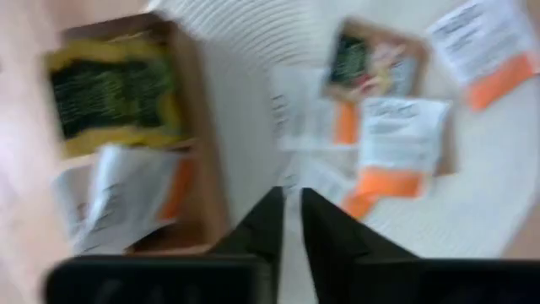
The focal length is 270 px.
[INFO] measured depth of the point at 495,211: 0.233 m
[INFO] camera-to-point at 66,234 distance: 0.254 m
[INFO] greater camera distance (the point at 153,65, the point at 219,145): The point at 219,145
